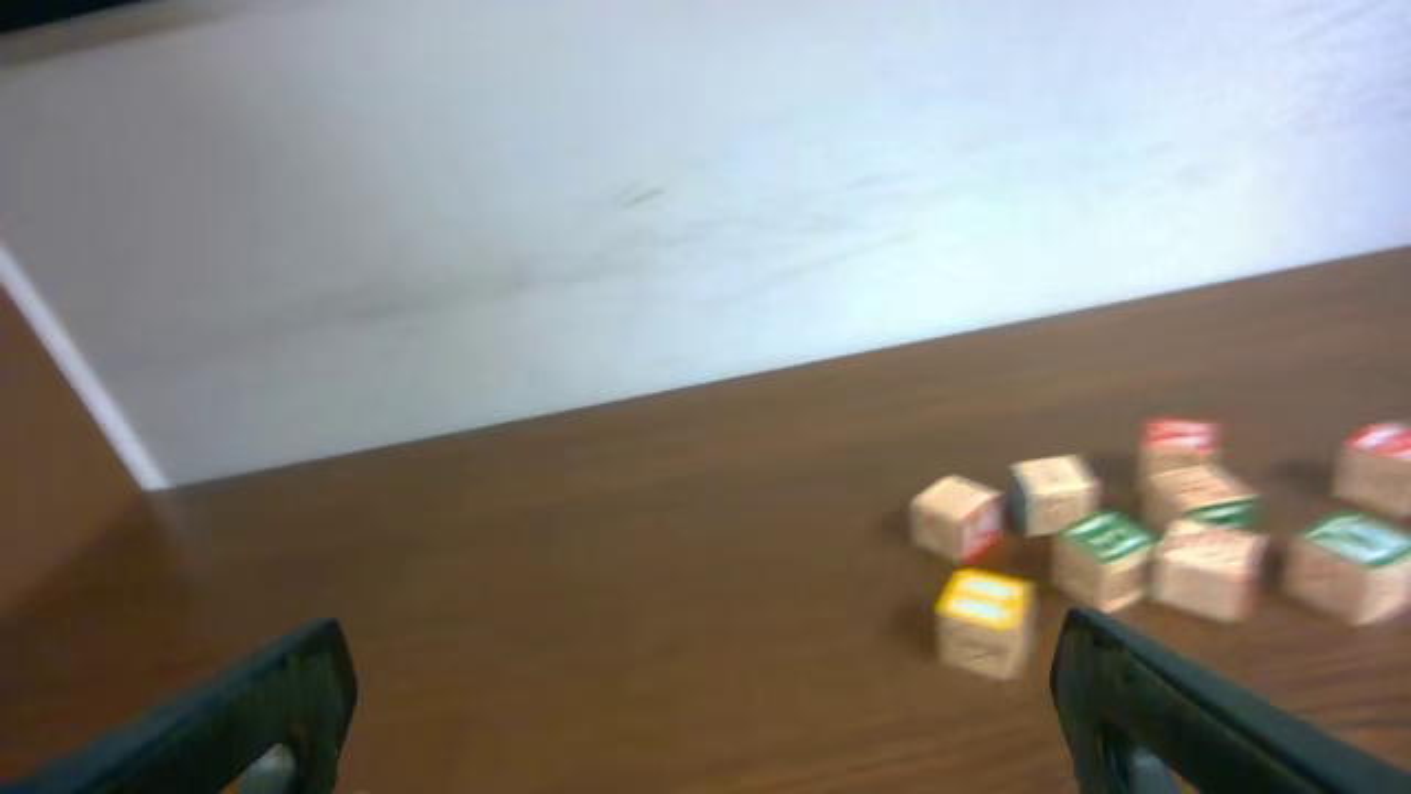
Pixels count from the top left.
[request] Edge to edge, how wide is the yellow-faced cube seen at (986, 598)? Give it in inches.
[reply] Around 1.6 in across.
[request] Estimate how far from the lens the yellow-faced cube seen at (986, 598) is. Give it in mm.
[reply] The yellow-faced cube seen at (986, 598) sits about 307 mm away.
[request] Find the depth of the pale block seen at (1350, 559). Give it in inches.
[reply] Roughly 11.4 in.
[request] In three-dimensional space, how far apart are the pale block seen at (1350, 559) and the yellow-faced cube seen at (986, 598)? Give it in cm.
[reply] About 14.5 cm.
